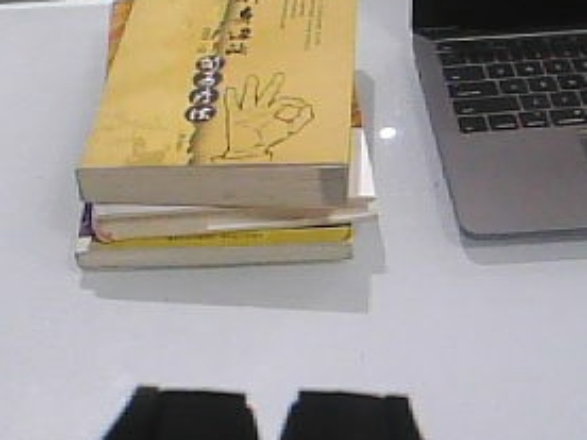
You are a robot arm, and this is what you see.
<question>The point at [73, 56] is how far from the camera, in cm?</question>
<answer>74.4</answer>
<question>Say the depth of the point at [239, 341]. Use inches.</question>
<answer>21.2</answer>
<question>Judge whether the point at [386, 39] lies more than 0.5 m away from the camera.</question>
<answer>yes</answer>
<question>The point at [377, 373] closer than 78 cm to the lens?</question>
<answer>yes</answer>
